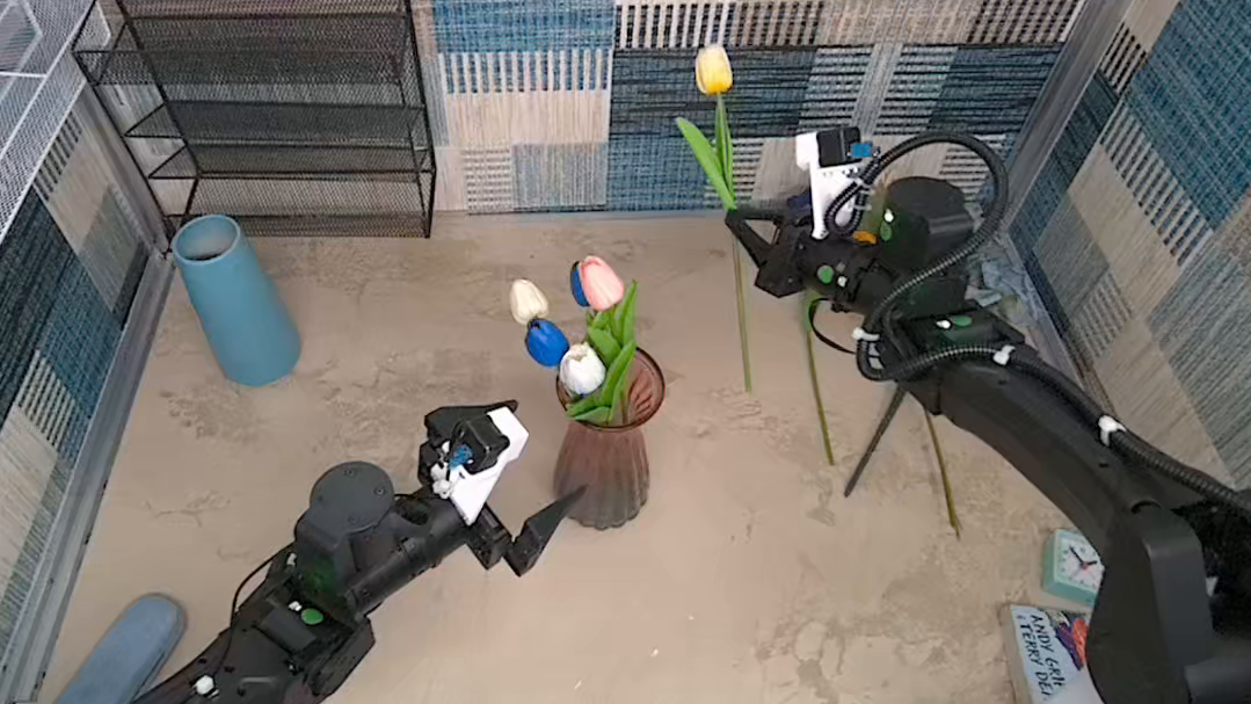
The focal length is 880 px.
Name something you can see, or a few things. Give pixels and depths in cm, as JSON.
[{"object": "black wire shelf rack", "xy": [298, 104], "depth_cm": 113.2}]
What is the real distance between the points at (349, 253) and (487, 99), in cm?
28.4
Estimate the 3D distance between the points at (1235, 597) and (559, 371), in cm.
45.0
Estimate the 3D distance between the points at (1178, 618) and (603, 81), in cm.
84.1
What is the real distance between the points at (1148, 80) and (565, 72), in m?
0.663
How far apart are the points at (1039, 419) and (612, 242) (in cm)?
70.8
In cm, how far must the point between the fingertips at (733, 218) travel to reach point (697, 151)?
8.0
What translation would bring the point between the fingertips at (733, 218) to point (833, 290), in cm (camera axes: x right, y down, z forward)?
6.5, 7.2, -9.9
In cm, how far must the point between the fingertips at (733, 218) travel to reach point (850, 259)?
14.2
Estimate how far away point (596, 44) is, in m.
1.084
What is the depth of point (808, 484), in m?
0.978
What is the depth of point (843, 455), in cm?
100.0
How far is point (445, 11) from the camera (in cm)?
103.5
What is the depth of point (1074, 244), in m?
1.127
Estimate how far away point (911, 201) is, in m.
0.674
